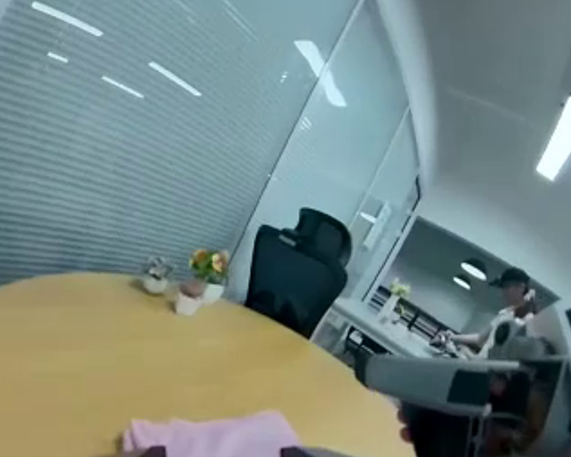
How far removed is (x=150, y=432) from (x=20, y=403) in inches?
5.86

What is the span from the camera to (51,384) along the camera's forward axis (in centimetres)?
20.2

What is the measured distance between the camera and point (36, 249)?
57.6cm

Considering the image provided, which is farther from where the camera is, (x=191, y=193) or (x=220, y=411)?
(x=191, y=193)

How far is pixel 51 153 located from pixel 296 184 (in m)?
1.080

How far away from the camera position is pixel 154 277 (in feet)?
1.921

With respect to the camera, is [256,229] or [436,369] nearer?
[436,369]

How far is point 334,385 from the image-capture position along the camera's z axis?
59.1 cm

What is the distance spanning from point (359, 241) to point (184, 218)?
1.909 meters

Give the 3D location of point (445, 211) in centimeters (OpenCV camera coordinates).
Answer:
(226.9, -33.5, 385.2)

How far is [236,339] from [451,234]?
408.0 cm

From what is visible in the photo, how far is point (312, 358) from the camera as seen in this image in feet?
2.300

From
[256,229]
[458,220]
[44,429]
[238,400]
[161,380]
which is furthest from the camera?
[458,220]

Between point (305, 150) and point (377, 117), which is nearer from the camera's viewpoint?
point (305, 150)

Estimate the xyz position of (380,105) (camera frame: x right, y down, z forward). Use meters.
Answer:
(0.635, -0.829, 1.850)

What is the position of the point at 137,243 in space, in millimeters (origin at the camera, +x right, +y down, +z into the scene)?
(-499, 31, 850)

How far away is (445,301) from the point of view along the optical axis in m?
4.004

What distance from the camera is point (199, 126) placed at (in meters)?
0.905

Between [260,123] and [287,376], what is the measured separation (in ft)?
3.107

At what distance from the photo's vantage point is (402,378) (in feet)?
0.506

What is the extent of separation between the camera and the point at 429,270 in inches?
163.98

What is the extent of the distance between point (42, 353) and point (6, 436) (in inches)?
5.58

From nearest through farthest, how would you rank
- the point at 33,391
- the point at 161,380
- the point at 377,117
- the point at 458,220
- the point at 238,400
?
the point at 33,391 < the point at 161,380 < the point at 238,400 < the point at 377,117 < the point at 458,220
